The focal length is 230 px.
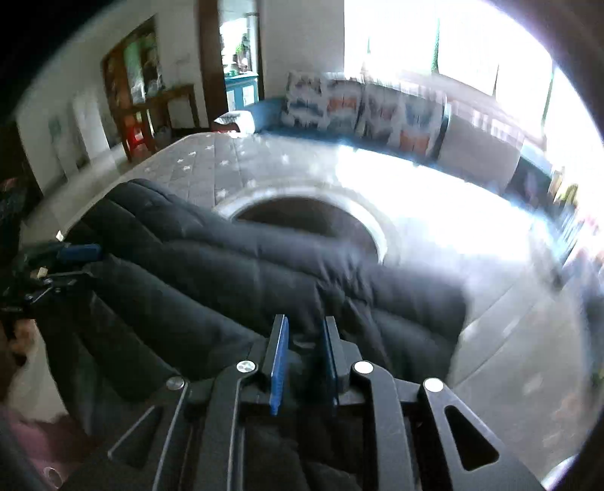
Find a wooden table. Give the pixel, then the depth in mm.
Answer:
(165, 99), 2173 mm

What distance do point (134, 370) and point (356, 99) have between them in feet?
6.351

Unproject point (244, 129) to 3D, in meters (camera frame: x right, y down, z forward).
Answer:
(-0.392, -0.907, 1.391)

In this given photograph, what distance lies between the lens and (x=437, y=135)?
1302 mm

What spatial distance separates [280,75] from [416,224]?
7.161ft

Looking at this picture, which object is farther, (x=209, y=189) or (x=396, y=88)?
(x=396, y=88)

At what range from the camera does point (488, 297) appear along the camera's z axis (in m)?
0.268

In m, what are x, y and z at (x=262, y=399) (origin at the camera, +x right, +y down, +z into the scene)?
(-0.012, 0.042, 0.062)

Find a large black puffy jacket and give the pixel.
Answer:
(227, 272)

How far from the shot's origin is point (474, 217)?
1.280 ft

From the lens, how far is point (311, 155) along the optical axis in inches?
21.07

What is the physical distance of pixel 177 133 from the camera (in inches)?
111.11

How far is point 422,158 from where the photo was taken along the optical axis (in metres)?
1.393

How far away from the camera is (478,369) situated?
0.203 metres

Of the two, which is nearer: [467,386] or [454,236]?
[467,386]

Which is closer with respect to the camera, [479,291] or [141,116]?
[479,291]

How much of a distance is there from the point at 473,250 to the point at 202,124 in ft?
11.207

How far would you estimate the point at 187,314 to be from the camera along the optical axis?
6.21 inches

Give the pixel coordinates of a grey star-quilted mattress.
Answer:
(227, 162)

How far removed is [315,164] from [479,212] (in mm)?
399
